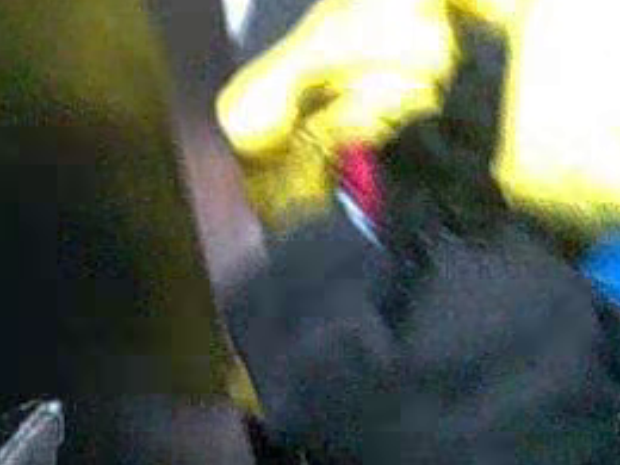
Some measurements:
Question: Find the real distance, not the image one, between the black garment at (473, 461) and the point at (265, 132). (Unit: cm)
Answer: 16.7 cm.

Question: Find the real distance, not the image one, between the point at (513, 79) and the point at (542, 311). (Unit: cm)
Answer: 7.3 cm.

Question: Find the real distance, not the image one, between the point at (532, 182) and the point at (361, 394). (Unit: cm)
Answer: 7.4 cm.

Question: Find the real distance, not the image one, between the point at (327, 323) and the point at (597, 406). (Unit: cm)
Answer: 6.5 cm.

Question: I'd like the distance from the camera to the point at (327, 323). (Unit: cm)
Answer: 24.1 cm.

